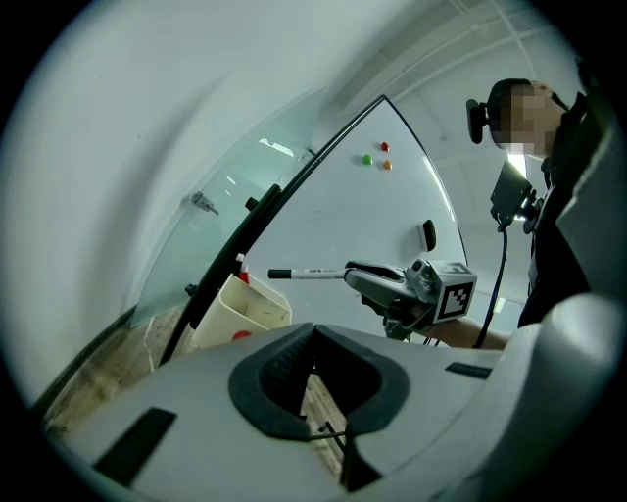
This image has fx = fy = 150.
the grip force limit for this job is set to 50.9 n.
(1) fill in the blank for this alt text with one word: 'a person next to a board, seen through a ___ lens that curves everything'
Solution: fisheye
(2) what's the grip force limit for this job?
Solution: the grip force limit is 50.9 n.
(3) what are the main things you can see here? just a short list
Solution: whiteboard, marker, magnets, eraser, cream bin, gripper, person
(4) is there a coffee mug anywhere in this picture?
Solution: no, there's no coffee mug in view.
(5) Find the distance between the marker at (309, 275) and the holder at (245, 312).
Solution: 12.2cm
